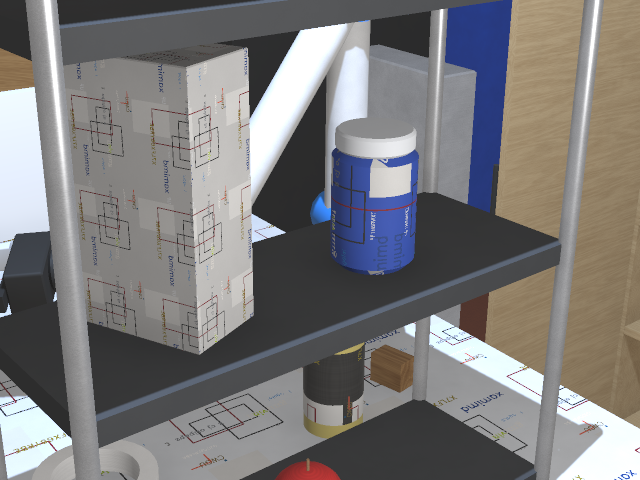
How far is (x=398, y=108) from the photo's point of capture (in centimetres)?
207.4

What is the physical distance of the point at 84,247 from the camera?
0.65 meters

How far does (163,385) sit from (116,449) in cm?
33.5

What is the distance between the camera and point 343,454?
90.9cm

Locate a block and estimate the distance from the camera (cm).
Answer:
(392, 368), 103.8 cm

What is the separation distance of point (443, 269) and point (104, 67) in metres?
0.30

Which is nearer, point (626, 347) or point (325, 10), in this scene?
point (325, 10)

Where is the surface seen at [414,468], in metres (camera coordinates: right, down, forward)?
(0.084, 0.203, 0.890)

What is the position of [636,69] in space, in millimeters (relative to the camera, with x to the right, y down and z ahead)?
(544, -293, 1723)

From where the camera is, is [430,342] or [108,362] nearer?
[108,362]

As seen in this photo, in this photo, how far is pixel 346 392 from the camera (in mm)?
945

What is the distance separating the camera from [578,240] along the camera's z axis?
1.77 meters

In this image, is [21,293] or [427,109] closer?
[427,109]

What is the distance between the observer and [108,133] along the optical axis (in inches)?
23.81

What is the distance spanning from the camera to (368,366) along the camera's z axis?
3.580 feet

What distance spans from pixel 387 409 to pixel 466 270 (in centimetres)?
30.1

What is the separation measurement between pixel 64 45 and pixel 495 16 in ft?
8.11

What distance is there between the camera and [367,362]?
1099 millimetres
